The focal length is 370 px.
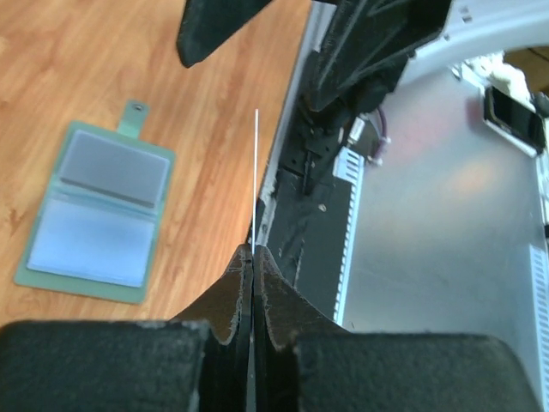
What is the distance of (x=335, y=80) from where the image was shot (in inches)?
5.64

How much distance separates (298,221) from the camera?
42.9cm

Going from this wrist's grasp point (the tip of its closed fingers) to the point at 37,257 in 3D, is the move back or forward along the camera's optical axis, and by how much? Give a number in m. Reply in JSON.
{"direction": "forward", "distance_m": 0.144}

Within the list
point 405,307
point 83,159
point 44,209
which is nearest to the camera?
point 44,209

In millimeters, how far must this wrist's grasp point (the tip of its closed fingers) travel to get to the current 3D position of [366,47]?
96

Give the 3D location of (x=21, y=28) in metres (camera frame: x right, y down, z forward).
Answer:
(-0.253, -0.177, 0.356)

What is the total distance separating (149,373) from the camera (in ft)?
0.097

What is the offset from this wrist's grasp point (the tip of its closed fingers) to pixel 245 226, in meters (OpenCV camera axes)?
(-0.023, 0.003, 0.252)

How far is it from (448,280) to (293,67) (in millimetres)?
358

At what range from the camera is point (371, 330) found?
1.394 ft

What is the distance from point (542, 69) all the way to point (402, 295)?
2.423 m

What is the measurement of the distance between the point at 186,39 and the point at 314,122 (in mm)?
325

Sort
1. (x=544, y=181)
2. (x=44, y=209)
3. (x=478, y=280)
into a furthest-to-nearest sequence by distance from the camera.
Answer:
(x=544, y=181), (x=478, y=280), (x=44, y=209)

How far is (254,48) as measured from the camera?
0.491 metres

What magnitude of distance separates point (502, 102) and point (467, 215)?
11.24 inches

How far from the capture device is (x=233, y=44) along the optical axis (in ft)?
1.564

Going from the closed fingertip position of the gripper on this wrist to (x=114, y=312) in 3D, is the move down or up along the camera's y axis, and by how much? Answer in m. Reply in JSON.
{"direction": "down", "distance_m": 0.074}

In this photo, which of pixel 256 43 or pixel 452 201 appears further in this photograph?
pixel 452 201

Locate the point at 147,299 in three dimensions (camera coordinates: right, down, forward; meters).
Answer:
(-0.116, 0.085, 0.330)

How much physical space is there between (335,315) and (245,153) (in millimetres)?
209

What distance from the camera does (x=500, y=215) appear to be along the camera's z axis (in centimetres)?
61.4

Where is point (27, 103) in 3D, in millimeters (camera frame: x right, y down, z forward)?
(-233, -97, 335)

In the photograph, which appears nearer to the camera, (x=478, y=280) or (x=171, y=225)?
(x=171, y=225)

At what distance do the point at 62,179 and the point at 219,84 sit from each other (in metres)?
0.214

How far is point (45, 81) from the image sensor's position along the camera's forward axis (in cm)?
35.0

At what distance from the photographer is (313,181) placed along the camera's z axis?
1.464 feet
